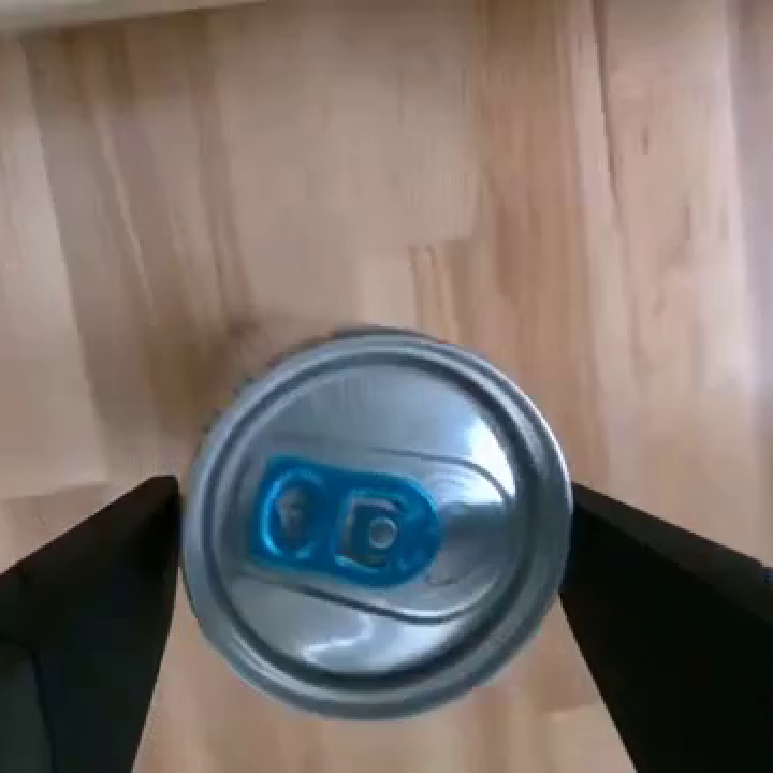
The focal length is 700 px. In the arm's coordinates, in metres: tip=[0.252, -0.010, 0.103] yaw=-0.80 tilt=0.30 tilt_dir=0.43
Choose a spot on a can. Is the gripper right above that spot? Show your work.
Can: at (370, 516)
Going straight down, the gripper lands at: (380, 504)
Gap right in the picture ≈ -0.005 m
Gap up in the picture ≈ 0.003 m
Picture right, in the arm's axes = (cos(yaw), sin(yaw)) = (cos(-0.80), sin(-0.80)) = (0.697, -0.717)
Picture up, in the arm's axes = (-sin(yaw), cos(yaw)) = (0.717, 0.697)
Move = gap right × picture right + gap up × picture up = -0.005 × (0.697, -0.717) + 0.003 × (0.717, 0.697) = (-0.001, 0.006) m
Target = tip + move = (0.252, -0.010) + (-0.001, 0.006) = (0.251, -0.004) m
Distance to move = √((-0.001)² + 0.006²) = 0.006 m
Lined up (within 0.02 m)? 0.006 < 0.02, so yes
